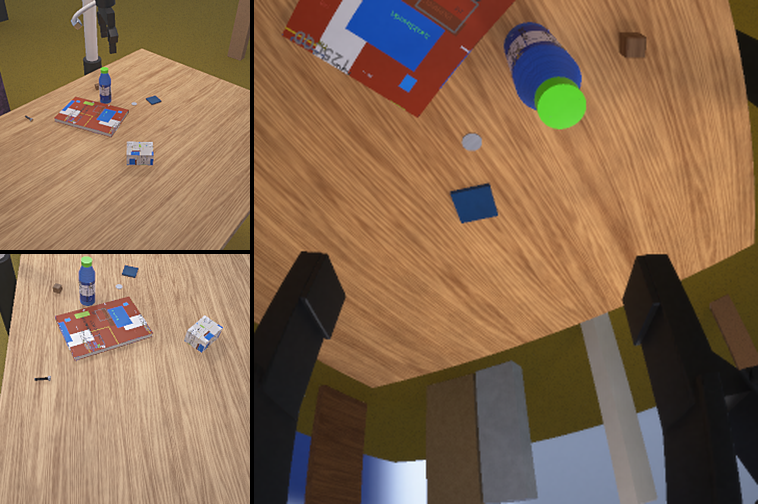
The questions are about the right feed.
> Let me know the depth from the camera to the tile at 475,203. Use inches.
16.8 inches
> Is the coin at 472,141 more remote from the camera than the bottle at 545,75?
yes
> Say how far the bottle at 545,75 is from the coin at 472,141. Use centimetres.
17.6 centimetres
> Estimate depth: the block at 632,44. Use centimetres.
28.3 centimetres
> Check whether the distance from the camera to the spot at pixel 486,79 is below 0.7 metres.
yes
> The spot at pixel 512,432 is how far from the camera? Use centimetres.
208.3 centimetres
